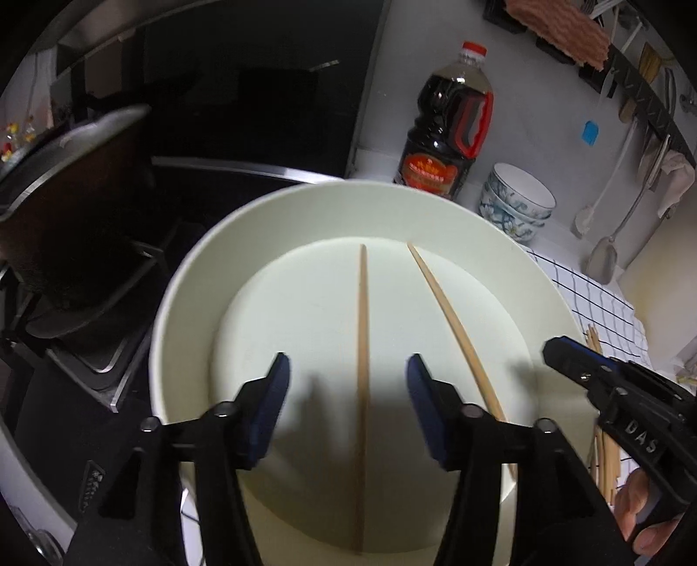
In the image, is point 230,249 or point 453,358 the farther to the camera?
point 453,358

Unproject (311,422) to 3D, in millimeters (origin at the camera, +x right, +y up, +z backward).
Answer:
(-22, -78, -144)

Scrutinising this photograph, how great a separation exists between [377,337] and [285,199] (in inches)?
4.89

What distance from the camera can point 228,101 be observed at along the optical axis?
29.2 cm

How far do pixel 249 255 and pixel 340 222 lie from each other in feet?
0.290

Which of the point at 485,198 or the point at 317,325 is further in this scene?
the point at 485,198

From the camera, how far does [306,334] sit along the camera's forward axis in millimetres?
182

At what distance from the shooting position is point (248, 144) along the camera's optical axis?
13.60 inches

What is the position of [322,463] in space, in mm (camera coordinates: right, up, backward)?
(-15, -97, -128)

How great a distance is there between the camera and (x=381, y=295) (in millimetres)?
215

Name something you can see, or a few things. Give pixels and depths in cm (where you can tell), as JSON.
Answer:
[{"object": "big white plate", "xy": [183, 305], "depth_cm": 12.6}, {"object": "pot", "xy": [65, 218]}]

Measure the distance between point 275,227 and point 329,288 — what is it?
6.5 centimetres

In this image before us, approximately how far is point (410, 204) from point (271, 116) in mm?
248

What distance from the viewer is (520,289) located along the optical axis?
21.5cm

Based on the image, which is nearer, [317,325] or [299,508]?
[299,508]

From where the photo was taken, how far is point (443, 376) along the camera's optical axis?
0.584ft

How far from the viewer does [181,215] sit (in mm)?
201

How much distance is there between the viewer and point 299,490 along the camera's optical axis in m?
0.115
